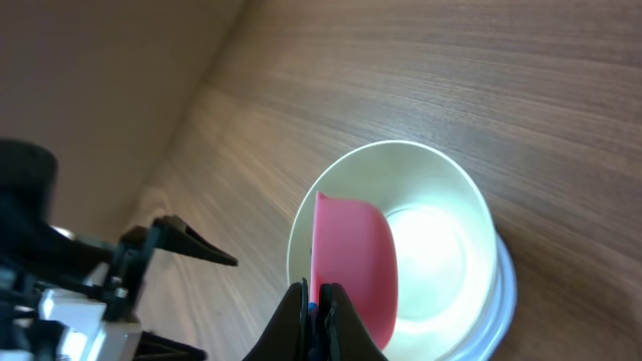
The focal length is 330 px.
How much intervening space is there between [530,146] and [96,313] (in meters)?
0.35

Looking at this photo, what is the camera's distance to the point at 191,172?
0.71 metres

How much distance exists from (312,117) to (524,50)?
0.906 feet

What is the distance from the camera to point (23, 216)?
0.710 ft

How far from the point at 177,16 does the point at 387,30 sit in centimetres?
55.4

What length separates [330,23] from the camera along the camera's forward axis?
53.8 cm

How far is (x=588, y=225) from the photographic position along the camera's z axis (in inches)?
9.29

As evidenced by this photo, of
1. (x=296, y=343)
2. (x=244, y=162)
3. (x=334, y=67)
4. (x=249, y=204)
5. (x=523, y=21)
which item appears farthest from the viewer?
(x=244, y=162)

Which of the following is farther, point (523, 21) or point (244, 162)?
point (244, 162)

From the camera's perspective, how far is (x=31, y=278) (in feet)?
0.73

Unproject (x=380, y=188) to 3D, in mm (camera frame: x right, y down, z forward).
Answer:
(58, 8, 301)

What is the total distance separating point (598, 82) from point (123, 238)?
15.85 inches

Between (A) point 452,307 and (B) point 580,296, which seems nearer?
(B) point 580,296

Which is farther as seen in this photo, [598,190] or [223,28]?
[223,28]

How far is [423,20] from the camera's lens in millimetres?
403

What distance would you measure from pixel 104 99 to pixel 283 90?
18.30 inches

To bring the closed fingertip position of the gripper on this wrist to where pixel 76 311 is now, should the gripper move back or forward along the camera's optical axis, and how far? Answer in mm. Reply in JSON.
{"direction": "forward", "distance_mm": 102}

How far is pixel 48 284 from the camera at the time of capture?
221 millimetres

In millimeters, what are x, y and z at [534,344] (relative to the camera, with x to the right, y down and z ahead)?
(158, 120, 235)

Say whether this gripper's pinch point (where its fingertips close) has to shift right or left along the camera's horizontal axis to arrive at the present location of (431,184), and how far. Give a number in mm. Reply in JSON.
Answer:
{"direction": "right", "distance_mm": 94}

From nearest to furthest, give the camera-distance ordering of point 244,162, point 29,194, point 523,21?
1. point 29,194
2. point 523,21
3. point 244,162

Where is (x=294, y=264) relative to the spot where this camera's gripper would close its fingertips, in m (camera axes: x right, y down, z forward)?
(-0.020, 0.039, 0.189)

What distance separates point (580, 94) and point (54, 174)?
16.17 inches

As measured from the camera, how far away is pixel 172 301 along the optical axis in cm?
59.8

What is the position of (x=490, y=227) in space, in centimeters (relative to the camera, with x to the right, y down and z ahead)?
(9.8, 2.7, 18.5)

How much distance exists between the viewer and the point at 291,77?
22.18 inches

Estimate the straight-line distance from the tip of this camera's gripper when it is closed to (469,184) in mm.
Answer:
142
